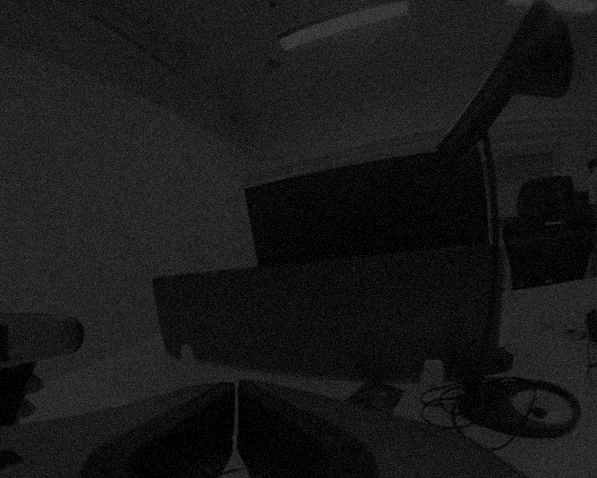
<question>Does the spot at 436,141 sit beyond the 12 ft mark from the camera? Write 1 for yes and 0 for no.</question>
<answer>0</answer>
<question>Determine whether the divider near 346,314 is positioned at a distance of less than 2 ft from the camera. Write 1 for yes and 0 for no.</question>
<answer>1</answer>
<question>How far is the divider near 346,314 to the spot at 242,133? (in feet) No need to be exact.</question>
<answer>12 ft.</answer>
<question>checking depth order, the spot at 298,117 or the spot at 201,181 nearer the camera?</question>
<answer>The spot at 201,181.</answer>
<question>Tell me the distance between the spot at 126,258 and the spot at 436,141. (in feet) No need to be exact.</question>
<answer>11 ft.</answer>
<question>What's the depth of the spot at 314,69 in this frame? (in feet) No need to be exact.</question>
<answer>10 ft.</answer>
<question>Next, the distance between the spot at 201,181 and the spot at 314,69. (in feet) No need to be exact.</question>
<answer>8 ft.</answer>
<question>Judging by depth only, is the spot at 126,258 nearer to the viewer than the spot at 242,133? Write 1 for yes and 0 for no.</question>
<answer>1</answer>
